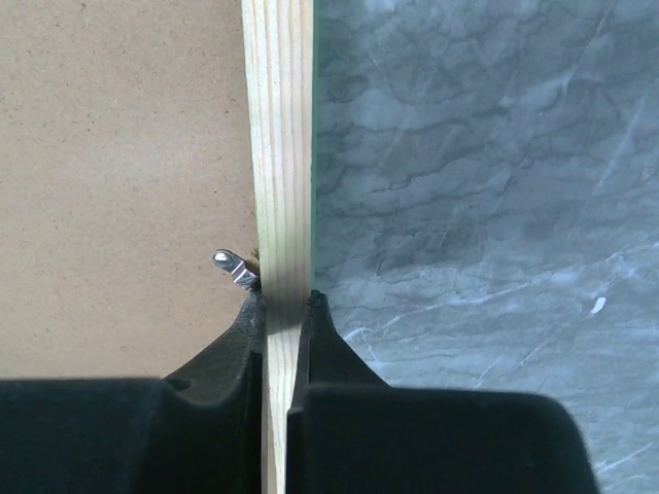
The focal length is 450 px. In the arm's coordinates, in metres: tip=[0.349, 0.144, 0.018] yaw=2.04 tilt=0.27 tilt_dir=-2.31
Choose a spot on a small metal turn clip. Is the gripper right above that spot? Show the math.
Small metal turn clip: at (234, 263)
Where the gripper would land: (294, 279)
Gap right in the image ~ -0.021 m
Gap up in the image ~ 0.007 m
Image right, in the arm's axes = (cos(yaw), sin(yaw)) = (cos(2.04), sin(2.04)) = (-0.452, 0.892)
Image up, in the arm's axes = (-sin(yaw), cos(yaw)) = (-0.892, -0.452)
Move = gap right * image right + gap up * image up = -0.021 * (-0.452, 0.892) + 0.007 * (-0.892, -0.452) = (0.003, -0.022) m
Goal = tip + move = (0.349, 0.144) + (0.003, -0.022) = (0.352, 0.122) m
Distance to move = sqrt(0.003**2 + (-0.022)**2) = 0.022 m
Lined up (within 0.02 m)? 0.022 >= 0.02, so no
